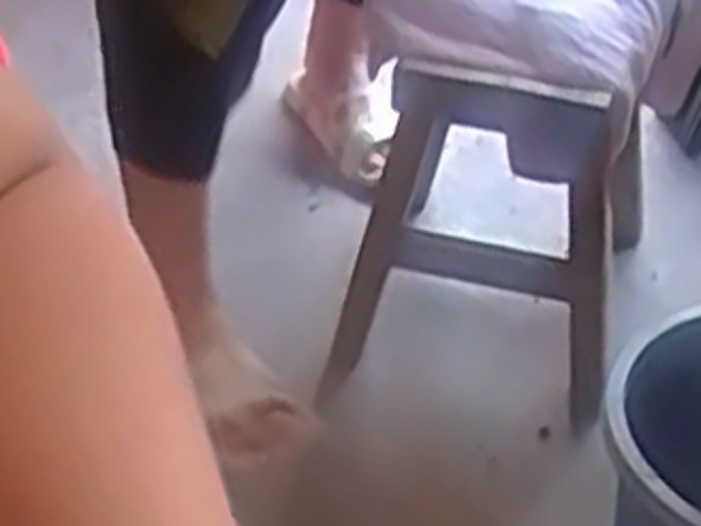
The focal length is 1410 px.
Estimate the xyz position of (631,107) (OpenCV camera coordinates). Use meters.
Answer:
(0.232, -0.128, 1.151)

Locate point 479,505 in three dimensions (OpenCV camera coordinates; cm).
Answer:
(10.6, 19.9, 115.5)

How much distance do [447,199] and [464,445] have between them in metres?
0.440

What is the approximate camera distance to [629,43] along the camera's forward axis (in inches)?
44.83

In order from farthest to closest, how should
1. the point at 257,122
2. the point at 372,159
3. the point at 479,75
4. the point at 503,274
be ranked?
the point at 257,122 > the point at 372,159 > the point at 503,274 > the point at 479,75

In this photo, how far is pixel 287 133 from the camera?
1564mm

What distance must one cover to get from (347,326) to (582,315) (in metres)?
0.210

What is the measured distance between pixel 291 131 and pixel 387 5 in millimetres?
439

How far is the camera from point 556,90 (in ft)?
3.463

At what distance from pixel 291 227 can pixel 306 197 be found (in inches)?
1.40

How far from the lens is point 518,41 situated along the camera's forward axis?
1105 millimetres

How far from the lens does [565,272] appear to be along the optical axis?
1188 millimetres

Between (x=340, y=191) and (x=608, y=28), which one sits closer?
(x=608, y=28)

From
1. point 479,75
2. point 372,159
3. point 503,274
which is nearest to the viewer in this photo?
point 479,75

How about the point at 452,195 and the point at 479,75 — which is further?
the point at 452,195

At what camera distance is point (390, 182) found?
4.066 ft

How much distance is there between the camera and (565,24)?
3.665 ft

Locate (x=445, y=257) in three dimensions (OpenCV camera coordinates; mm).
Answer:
(80, -5, 1191)

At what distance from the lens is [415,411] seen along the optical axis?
1.262 m

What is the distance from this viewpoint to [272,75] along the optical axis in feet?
5.345

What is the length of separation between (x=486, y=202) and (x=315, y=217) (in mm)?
190

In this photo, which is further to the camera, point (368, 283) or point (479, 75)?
point (368, 283)

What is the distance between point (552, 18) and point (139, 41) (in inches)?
12.86
